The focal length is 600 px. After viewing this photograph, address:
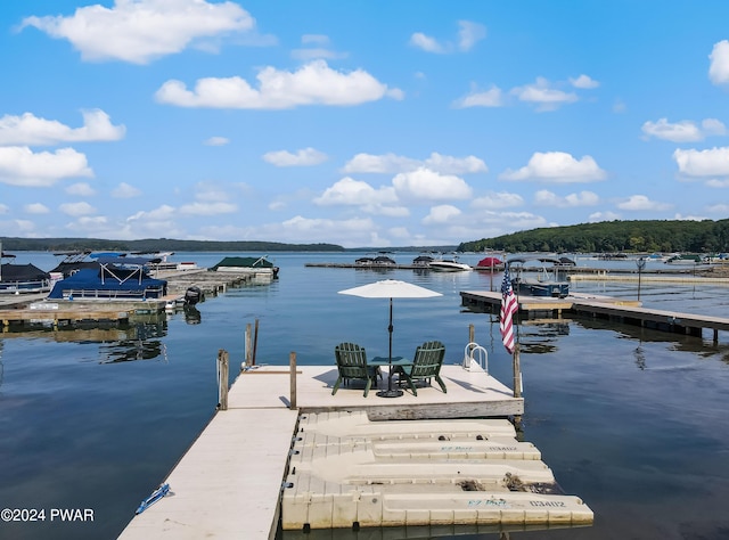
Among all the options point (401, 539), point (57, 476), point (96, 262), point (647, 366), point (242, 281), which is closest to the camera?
point (401, 539)

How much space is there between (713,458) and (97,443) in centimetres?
1275

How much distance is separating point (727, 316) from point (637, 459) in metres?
29.2

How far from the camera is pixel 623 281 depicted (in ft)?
235

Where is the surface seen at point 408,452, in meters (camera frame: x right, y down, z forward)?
(0.81, 3.38, 11.05)

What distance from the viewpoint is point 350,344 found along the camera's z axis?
559 inches

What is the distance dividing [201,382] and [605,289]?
49753 millimetres

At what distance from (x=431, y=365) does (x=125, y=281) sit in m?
29.7

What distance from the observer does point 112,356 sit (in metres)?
23.6

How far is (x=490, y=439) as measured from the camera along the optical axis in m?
12.1

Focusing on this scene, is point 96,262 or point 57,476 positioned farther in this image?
point 96,262

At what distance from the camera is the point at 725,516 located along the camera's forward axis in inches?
375

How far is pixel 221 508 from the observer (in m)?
8.02

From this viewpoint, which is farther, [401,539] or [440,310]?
[440,310]

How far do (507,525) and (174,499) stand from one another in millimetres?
4879

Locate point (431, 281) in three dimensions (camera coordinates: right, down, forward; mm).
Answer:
(8498, 1525, 76312)

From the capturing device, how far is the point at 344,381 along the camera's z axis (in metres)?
15.1

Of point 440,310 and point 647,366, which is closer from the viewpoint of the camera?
point 647,366

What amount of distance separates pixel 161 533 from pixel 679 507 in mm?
8115

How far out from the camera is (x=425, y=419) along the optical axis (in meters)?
13.2

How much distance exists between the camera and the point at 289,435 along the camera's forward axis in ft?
36.6

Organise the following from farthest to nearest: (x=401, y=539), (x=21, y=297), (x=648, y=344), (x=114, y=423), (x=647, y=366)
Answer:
(x=21, y=297) > (x=648, y=344) > (x=647, y=366) > (x=114, y=423) > (x=401, y=539)

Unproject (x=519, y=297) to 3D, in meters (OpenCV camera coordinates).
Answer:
(10.30, 1.85, 39.62)
